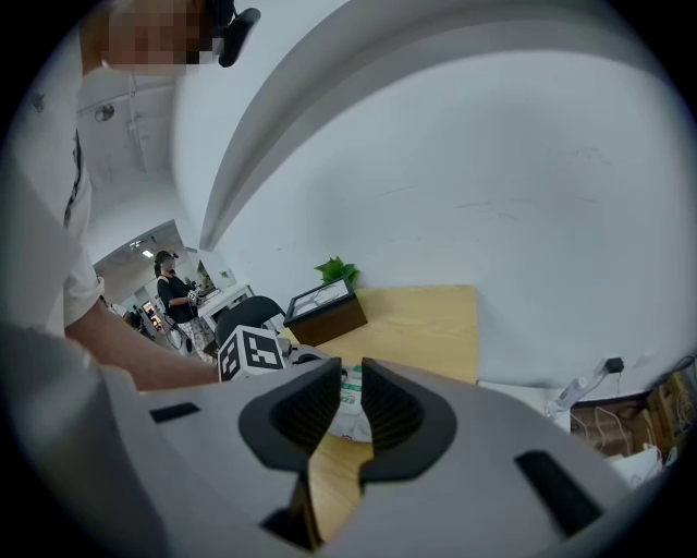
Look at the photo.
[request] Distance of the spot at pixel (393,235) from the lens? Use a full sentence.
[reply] The spot at pixel (393,235) is at a depth of 497 millimeters.
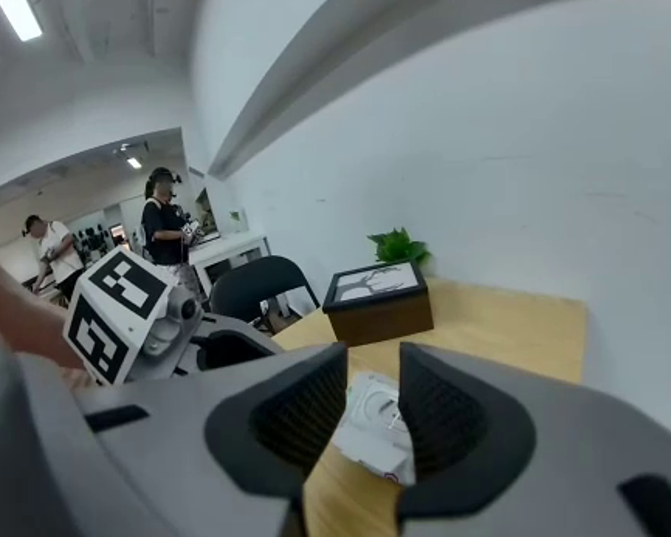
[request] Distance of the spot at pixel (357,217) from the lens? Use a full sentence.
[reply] The spot at pixel (357,217) is at a depth of 828 millimeters.
